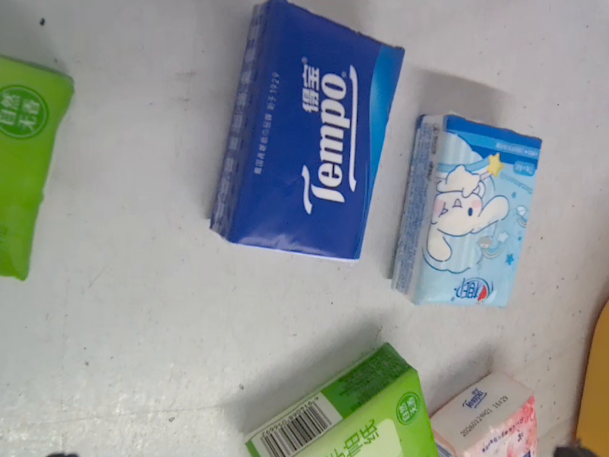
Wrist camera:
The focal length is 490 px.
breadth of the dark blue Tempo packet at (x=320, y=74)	5 cm
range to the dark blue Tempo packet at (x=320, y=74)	16 cm
